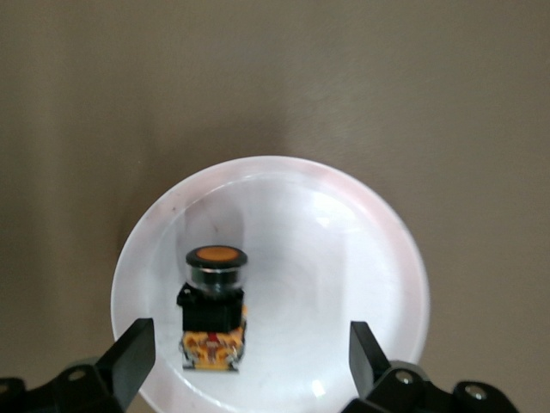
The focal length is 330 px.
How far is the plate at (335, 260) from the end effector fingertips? Around 0.067 meters to the plate at (335, 260).
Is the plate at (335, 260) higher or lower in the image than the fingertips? The plate at (335, 260) is higher in the image.
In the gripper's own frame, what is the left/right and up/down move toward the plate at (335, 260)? It's 0.047 meters to the right and 0.023 meters up in the gripper's frame.
